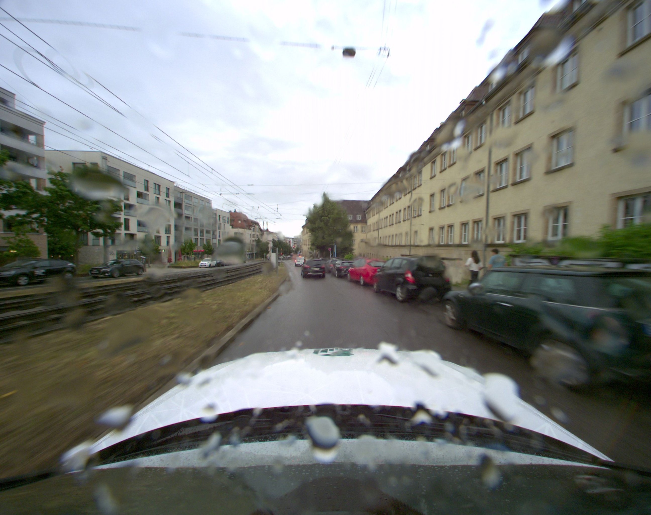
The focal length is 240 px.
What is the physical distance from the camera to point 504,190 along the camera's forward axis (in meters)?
16.6

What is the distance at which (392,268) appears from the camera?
30.8 feet

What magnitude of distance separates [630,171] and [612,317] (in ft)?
39.4

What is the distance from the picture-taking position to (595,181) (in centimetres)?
1093

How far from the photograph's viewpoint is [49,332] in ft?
14.0

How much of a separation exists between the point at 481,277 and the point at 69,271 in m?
24.2

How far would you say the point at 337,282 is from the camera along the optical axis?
15.7 meters

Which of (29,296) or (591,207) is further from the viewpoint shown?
(591,207)

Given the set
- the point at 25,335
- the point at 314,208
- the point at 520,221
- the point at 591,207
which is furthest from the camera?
the point at 314,208

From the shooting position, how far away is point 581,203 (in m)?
11.5

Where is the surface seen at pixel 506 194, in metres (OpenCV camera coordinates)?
(11.83, -4.07, 16.29)

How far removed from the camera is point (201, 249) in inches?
2914

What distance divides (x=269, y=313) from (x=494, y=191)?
18.4m

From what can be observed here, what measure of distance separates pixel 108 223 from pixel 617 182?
31544mm

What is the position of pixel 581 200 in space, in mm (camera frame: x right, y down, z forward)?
(11913, -2594, 11558)

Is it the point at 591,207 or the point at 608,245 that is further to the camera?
the point at 591,207

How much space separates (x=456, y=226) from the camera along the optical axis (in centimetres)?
2263

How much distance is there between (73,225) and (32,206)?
2.58 m

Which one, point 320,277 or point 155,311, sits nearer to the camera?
point 155,311

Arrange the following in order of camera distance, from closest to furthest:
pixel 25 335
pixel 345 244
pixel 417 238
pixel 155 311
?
pixel 25 335 → pixel 155 311 → pixel 417 238 → pixel 345 244

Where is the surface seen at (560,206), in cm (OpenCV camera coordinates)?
(1207, -256, 1274)

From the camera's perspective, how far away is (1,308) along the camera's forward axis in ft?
25.8

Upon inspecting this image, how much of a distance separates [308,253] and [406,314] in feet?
241
